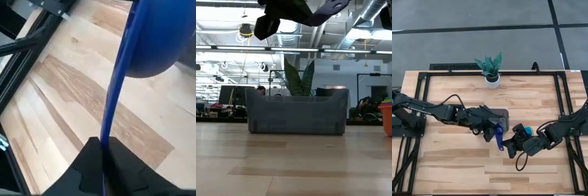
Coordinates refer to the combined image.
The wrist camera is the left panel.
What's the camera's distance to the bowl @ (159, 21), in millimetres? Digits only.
86
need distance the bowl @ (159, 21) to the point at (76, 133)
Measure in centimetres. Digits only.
32.9
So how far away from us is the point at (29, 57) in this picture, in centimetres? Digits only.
56.7
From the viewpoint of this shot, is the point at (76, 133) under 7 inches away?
no
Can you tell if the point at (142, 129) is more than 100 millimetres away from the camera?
yes
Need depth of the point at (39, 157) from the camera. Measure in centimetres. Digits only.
43.2
